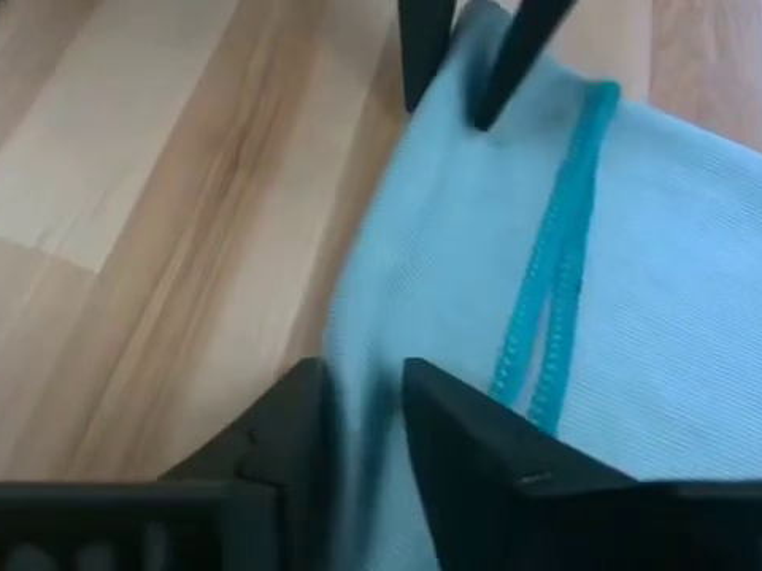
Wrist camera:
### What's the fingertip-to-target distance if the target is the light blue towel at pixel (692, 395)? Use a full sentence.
Right now, the light blue towel is 0.085 metres from the gripper tips.

